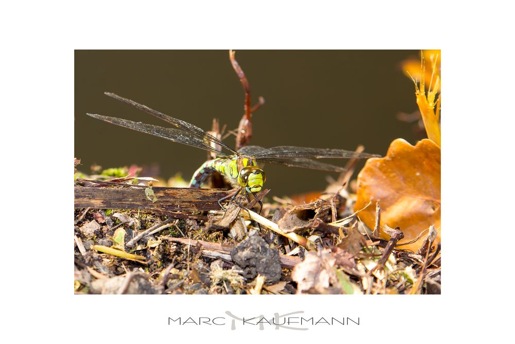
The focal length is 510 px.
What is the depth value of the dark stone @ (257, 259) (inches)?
around 5.6 in
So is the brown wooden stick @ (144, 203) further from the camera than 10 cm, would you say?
yes
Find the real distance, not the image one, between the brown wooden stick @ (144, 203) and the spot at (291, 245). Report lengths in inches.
around 1.9 in
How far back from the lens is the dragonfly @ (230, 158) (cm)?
around 19.7 cm
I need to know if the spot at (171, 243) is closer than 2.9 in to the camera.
no
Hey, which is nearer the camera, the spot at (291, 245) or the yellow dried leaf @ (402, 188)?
the spot at (291, 245)
